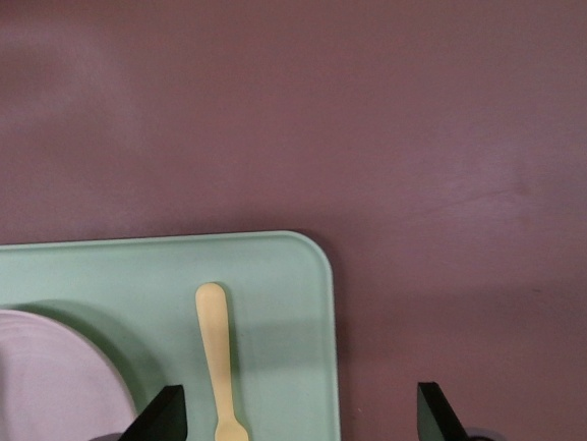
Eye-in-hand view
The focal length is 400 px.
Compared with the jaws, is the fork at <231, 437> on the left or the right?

Left.

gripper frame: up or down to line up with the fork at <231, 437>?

Down.

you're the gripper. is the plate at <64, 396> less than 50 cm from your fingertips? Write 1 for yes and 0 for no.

1

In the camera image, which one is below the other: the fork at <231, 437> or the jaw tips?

The fork at <231, 437>.

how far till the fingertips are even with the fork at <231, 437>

About 12.5 cm.

